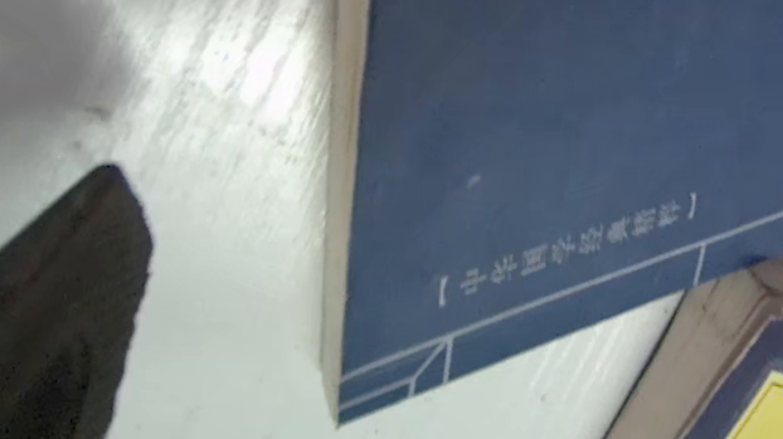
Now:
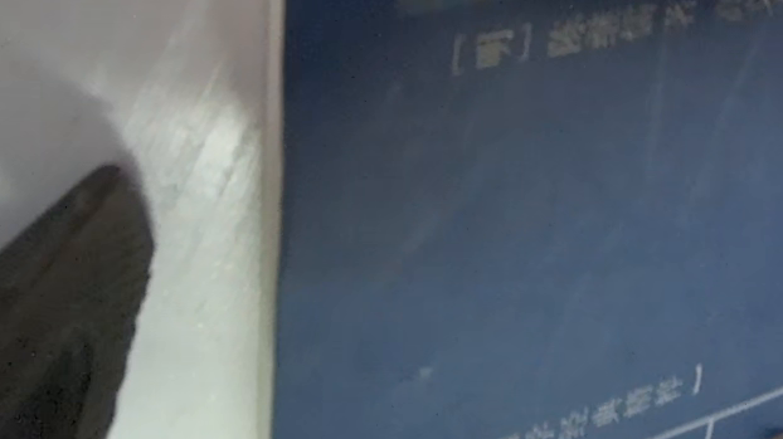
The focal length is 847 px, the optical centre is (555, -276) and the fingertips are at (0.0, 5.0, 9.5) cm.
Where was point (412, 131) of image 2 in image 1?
out of view
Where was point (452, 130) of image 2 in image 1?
out of view
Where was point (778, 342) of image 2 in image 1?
[757, 176]
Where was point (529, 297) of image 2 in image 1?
[554, 112]
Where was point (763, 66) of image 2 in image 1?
out of view
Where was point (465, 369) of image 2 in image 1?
[505, 180]
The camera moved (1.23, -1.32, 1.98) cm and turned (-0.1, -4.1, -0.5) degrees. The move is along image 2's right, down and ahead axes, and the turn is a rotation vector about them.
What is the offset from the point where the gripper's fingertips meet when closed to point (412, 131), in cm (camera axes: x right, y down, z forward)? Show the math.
In image 1: out of view, so can't triangulate
Depth by eye ≈ 9.8 cm
Right of the camera ≈ -1.7 cm
Down from the camera ≈ 4.4 cm
Offset = (right, down, depth) − fingertips = (-1.7, 4.4, 9.8) − (0.0, 5.0, 9.5) = (-1.7, -0.6, 0.3) cm
Between the fingers? maybe
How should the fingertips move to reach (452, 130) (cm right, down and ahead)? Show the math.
In image 1: out of view, so can't triangulate
Depth by eye ≈ 10.0 cm
Right of the camera ≈ -1.2 cm
Down from the camera ≈ 4.5 cm
Offset = (right, down, depth) − fingertips = (-1.2, 4.5, 10.0) − (0.0, 5.0, 9.5) = (-1.2, -0.5, 0.5) cm
Between the fingers? maybe
